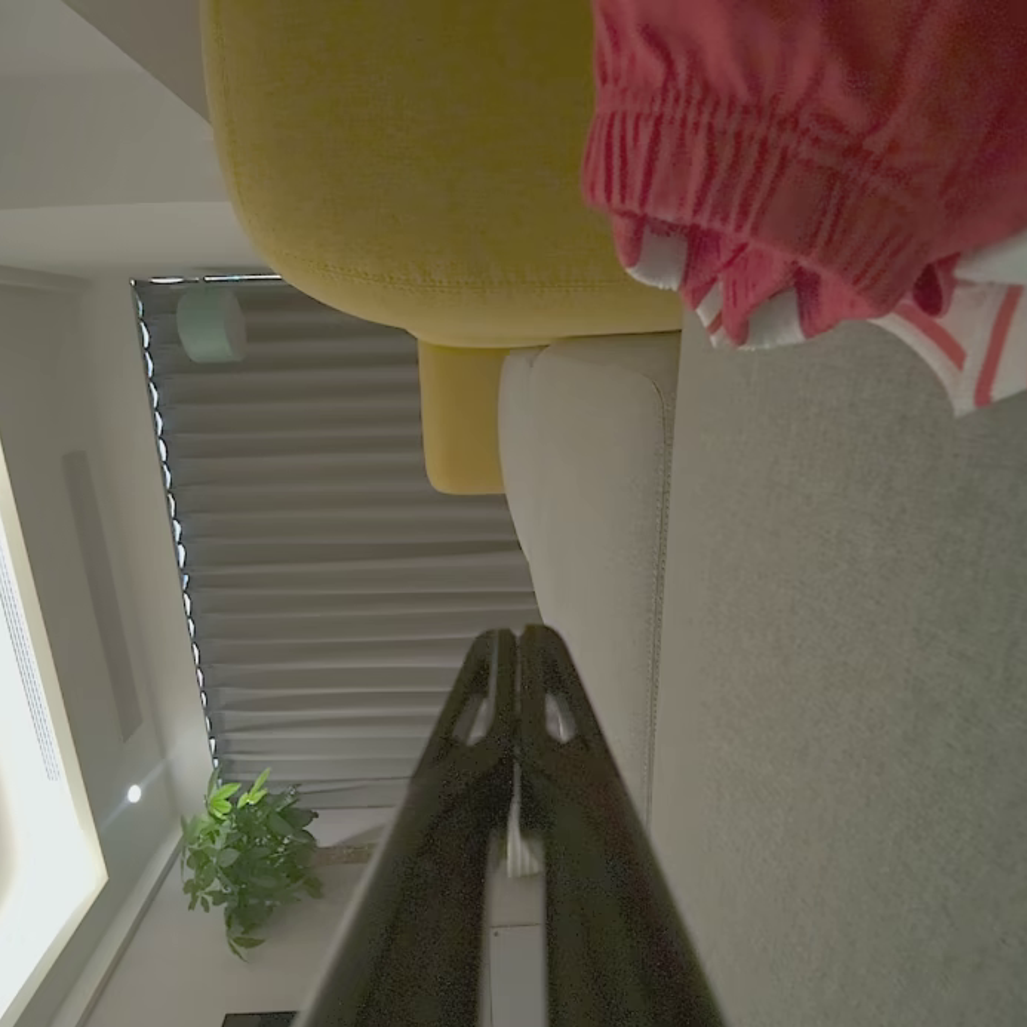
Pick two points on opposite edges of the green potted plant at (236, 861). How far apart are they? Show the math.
True size ≈ 69.3 cm
Endpoints: (190, 899), (304, 807)
Apparent size = sqrt((304 - 190)^2 + (899 - 807)^2) = 146 px
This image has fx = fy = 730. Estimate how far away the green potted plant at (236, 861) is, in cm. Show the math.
Distance = focal length * true size / apparent size = 730 * 69.3 / 146 = 346.5 cm
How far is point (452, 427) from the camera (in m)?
2.90
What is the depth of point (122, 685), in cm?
393.7
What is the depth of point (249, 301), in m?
3.59
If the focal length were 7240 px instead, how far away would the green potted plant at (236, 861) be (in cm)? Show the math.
Distance = focal length * true size / apparent size = 7240 * 69.3 / 146 = 3436.5 cm
